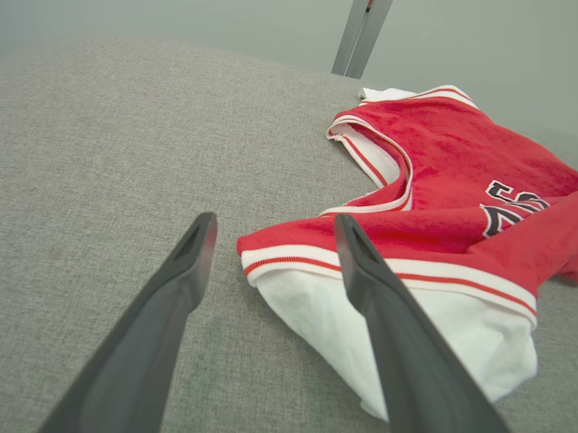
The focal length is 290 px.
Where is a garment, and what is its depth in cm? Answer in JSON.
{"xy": [484, 220], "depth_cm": 17.6}
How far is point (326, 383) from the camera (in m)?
0.144
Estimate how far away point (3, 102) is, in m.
0.246
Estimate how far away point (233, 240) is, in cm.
18.3
